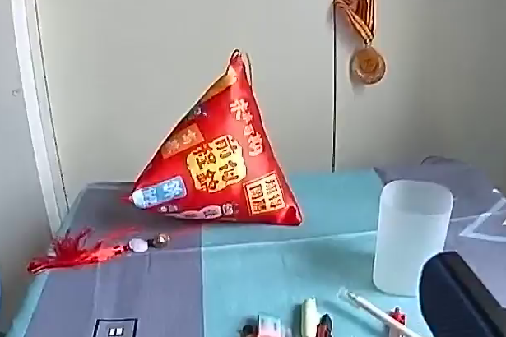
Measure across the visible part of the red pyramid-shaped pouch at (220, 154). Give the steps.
Real span ≈ 16.0 cm
Edges: (135, 184), (267, 138)
Span in pixels = √((267 − 135)² + (184 − 138)²) = 140 px
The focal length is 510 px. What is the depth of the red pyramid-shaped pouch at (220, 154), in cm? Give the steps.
Distance = focal length × real span ÷ span in pixels = 510 × 16.0 ÷ 140 = 58.3 cm
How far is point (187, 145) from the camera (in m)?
0.563
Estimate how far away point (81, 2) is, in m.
0.842
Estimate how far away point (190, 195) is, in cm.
55.5
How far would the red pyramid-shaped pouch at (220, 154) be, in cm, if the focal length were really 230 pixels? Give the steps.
Distance = focal length × real span ÷ span in pixels = 230 × 16.0 ÷ 140 = 26.3 cm
